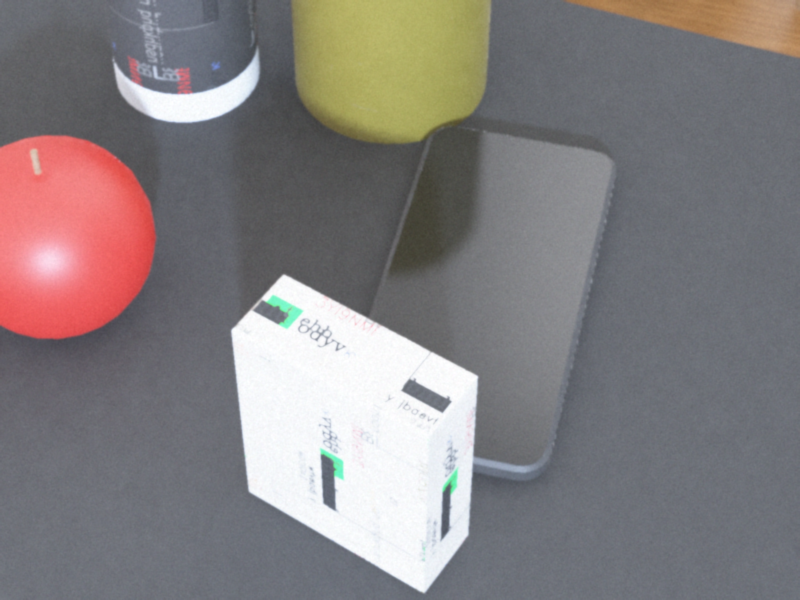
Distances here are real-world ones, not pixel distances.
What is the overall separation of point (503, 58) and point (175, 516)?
0.257 m

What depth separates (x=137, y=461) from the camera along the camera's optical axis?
0.634 metres

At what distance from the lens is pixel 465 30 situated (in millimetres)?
702

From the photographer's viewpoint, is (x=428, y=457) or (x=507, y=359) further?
(x=507, y=359)

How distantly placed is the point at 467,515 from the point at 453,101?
19.5 centimetres

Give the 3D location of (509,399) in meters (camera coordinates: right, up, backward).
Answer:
(0.039, -0.035, -0.641)

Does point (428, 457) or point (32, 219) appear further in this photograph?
point (32, 219)

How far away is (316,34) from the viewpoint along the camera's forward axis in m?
0.703

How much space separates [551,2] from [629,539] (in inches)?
10.70

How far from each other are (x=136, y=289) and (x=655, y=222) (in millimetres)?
203

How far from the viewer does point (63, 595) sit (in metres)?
0.600

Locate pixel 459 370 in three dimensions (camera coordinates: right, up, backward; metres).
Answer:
(0.018, -0.021, -0.546)

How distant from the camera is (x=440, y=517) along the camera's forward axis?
57.8 cm

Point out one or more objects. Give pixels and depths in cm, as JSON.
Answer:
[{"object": "phone", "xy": [500, 279], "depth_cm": 67.7}]

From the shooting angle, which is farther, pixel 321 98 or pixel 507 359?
pixel 321 98

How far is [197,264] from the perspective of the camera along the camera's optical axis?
69.1cm

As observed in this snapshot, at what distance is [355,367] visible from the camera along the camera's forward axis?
0.547 metres

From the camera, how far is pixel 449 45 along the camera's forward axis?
0.701 m
